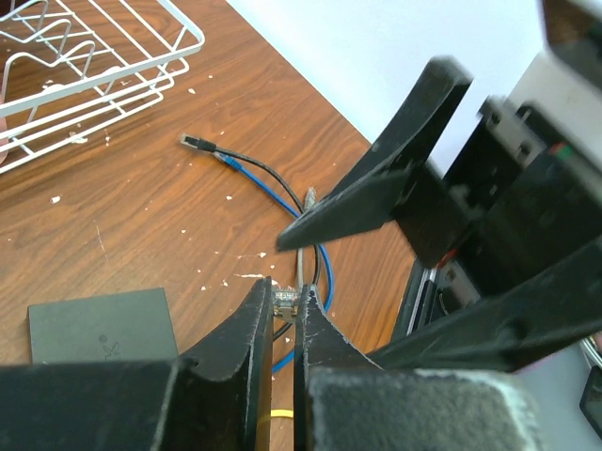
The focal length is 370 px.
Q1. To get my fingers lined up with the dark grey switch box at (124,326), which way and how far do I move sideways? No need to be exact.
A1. left: 14 cm

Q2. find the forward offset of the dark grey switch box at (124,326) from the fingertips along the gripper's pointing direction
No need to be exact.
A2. roughly 6 cm

